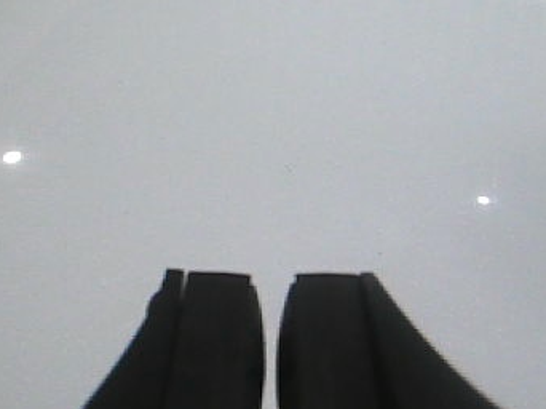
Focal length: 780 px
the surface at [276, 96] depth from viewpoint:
49.8 centimetres.
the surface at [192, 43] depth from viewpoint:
55.5 centimetres.
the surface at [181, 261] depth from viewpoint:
37.0 centimetres.
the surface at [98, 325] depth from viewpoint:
33.7 centimetres.
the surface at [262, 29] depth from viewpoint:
58.0 centimetres.
